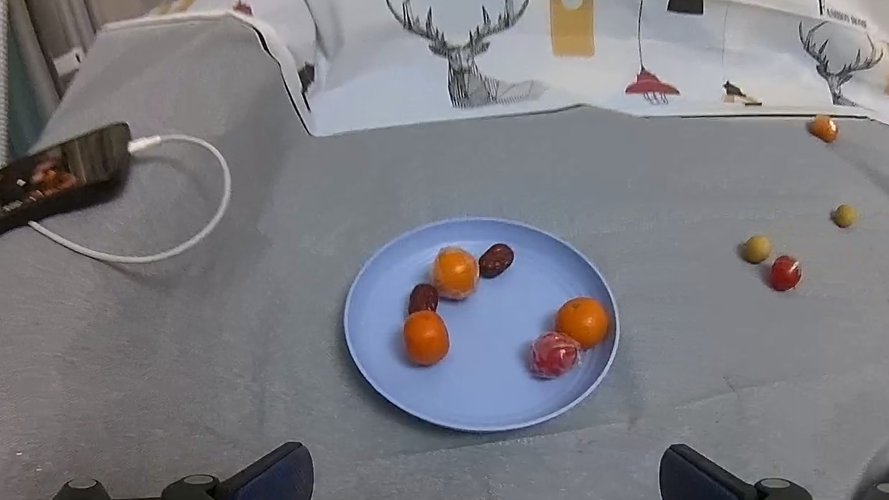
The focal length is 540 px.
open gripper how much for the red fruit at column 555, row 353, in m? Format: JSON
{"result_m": 0.033}
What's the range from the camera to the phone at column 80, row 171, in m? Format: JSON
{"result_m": 0.247}
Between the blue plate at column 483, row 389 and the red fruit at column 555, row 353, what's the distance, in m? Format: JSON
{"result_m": 0.055}
